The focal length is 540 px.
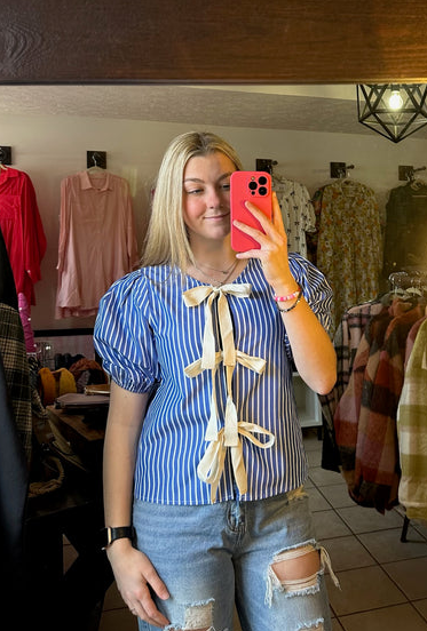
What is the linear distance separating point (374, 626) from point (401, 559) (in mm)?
113

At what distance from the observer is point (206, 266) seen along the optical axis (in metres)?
0.72

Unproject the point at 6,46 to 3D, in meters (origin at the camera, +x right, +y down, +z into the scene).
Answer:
(-0.23, -0.31, 0.62)

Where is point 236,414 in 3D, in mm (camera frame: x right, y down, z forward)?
(28, 119, 653)

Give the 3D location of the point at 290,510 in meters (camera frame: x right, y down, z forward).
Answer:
(0.10, 0.25, 0.68)

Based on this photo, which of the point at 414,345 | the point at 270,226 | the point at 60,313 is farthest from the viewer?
the point at 414,345

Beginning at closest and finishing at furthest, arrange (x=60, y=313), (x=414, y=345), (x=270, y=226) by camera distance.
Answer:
(x=270, y=226)
(x=60, y=313)
(x=414, y=345)

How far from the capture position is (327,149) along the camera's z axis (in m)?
0.80

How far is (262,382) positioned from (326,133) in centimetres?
38

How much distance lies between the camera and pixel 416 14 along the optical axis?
66cm

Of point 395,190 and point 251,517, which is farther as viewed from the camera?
point 395,190

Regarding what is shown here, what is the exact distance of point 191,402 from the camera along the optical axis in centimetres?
67

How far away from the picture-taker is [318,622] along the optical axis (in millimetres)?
645

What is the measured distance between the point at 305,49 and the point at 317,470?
0.58m

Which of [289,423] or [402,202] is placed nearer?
[289,423]

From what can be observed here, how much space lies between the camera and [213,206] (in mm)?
668

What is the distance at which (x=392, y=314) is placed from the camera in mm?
958

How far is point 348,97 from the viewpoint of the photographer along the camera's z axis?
0.75 m

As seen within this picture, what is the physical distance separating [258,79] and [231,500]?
0.51 meters

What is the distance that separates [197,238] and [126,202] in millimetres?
132

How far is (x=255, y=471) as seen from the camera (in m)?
0.66

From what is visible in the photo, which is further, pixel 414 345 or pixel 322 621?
pixel 414 345

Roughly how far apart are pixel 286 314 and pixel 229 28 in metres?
0.35
